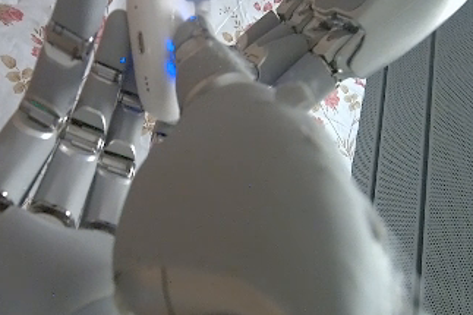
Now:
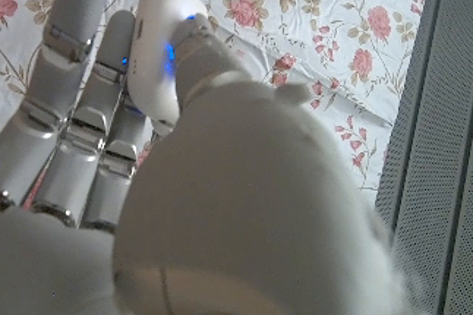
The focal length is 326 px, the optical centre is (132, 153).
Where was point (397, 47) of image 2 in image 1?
[346, 115]
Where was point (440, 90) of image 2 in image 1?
[393, 148]
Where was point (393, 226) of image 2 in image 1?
hidden
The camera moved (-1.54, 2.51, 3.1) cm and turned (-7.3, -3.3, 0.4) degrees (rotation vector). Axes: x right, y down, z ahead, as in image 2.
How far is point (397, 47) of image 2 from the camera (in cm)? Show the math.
Same point in image 1: (346, 115)
Lens distortion: small, but non-square pixels can throw off triangulation
Depth ≈ 67.5 cm
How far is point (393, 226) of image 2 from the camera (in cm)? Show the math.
Same point in image 1: hidden, so can't triangulate
Depth ≈ 113.5 cm
